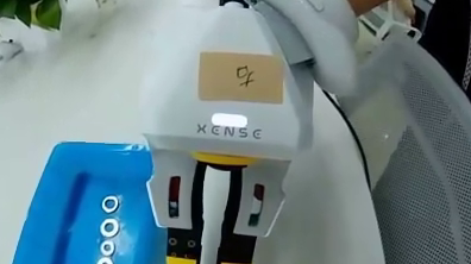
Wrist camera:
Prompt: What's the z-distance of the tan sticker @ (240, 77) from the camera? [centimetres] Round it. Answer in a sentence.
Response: It's about 7 centimetres away.

